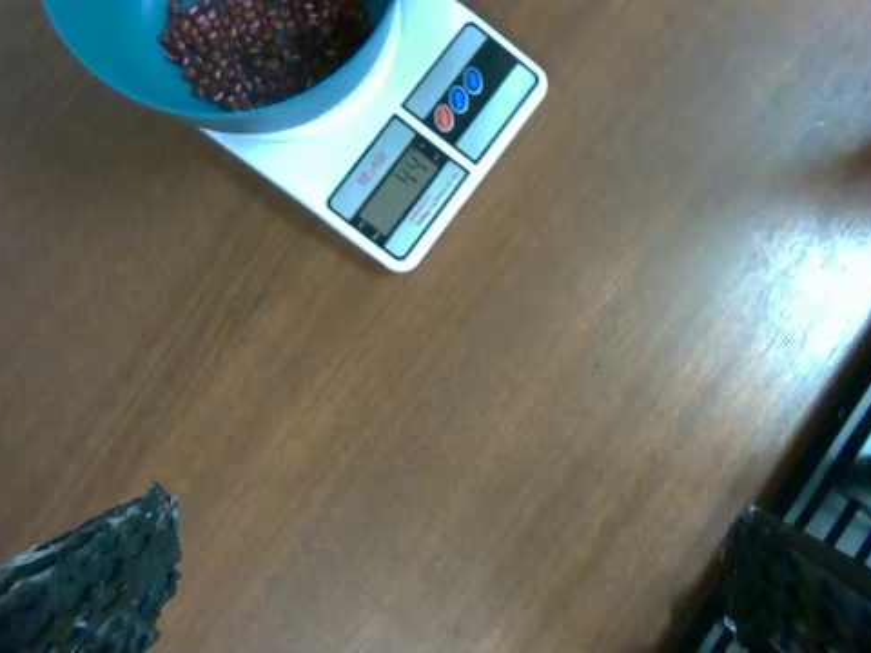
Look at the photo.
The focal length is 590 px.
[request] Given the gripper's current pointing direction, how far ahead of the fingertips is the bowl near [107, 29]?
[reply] about 25.2 cm
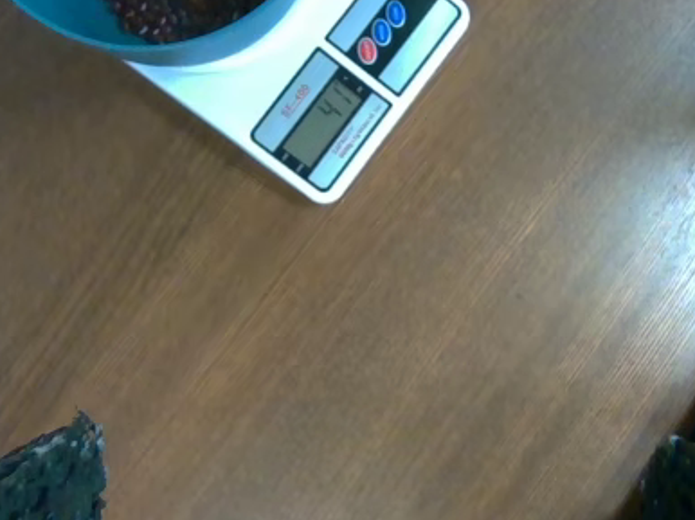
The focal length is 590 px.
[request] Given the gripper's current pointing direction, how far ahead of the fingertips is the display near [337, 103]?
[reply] about 28.0 cm
